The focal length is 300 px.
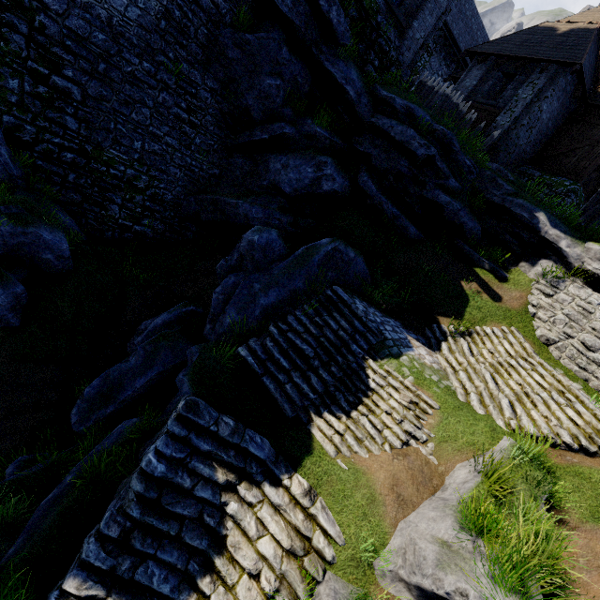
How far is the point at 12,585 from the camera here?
437cm

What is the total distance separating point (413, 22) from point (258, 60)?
7.61 m

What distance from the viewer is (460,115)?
14820mm

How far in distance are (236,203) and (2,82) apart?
7.57 metres

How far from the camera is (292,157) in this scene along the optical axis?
38.9ft

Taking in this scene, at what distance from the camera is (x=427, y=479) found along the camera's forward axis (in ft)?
20.7

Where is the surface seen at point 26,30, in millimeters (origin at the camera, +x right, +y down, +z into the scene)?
(-7921, -7812, 8695)

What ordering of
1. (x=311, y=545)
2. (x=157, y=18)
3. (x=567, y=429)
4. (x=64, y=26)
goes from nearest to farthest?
(x=311, y=545), (x=567, y=429), (x=64, y=26), (x=157, y=18)

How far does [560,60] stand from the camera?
14984 millimetres

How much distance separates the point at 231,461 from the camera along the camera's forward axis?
582 centimetres

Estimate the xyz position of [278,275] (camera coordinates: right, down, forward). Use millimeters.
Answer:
(-659, -776, 9375)

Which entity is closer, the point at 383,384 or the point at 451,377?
the point at 383,384

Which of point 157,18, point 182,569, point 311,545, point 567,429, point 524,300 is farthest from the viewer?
point 524,300

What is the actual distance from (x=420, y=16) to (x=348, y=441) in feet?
56.9

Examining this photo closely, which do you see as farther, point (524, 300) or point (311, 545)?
point (524, 300)

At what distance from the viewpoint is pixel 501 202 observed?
494 inches

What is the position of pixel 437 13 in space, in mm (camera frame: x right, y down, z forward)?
(6102, -12724, 13328)

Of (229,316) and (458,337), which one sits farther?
(458,337)

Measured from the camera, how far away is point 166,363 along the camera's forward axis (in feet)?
30.5

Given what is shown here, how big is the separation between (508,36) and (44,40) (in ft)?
78.3

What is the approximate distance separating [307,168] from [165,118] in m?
5.71

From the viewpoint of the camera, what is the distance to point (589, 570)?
529cm

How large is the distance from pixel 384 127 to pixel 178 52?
797 centimetres
